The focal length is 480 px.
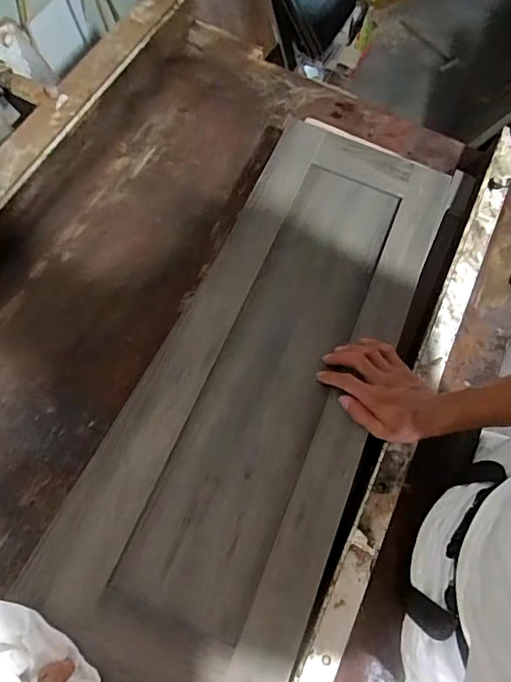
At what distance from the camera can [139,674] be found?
466mm

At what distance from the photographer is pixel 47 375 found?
2.165 feet

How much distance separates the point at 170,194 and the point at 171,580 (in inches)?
23.16

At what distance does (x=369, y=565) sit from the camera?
574 millimetres

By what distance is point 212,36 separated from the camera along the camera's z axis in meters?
0.966

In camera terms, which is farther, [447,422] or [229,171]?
[229,171]

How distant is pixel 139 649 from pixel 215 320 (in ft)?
1.286

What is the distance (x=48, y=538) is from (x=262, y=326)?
1.188 feet

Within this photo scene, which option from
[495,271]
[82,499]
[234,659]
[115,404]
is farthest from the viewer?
[495,271]

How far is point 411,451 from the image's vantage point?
636 millimetres

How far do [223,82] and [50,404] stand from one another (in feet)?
2.206

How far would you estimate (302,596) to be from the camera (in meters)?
0.502

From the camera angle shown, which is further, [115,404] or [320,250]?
[320,250]

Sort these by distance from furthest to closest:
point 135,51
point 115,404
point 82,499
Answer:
1. point 135,51
2. point 115,404
3. point 82,499

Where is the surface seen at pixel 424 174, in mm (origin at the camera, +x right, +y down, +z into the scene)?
(282, -274, 803)

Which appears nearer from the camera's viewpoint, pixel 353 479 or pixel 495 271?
pixel 353 479

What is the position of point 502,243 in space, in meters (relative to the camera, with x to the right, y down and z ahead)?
(0.428, -0.168, 0.828)

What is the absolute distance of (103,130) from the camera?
2.761ft

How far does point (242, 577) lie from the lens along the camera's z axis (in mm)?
512

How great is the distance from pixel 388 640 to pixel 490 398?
1.050 feet

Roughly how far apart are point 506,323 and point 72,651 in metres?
0.740

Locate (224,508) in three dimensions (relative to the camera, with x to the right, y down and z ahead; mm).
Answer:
(-36, 197, 550)

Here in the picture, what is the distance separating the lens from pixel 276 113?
2.985 ft
